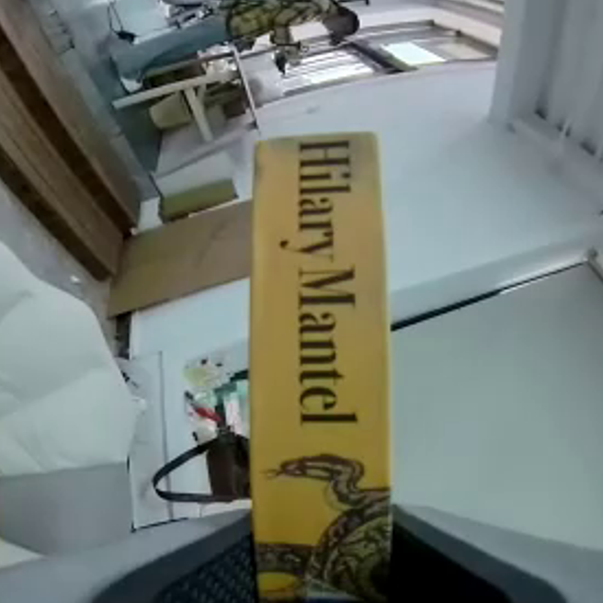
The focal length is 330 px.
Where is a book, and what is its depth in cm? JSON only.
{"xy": [321, 448], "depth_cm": 8.5}
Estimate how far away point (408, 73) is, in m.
2.64
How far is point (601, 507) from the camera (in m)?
1.03
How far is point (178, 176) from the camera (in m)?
1.85
